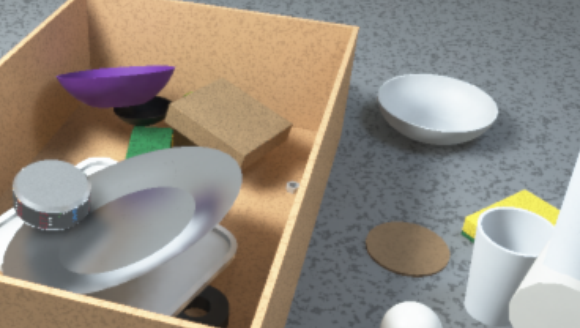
From the lens, the plate near (130, 221) is about 79.7 cm away.
Between the cup near (500, 264) and point (325, 8), the lens is nearest to the cup near (500, 264).
The bowl near (117, 85) has a depth from the camera of 96.0 cm.
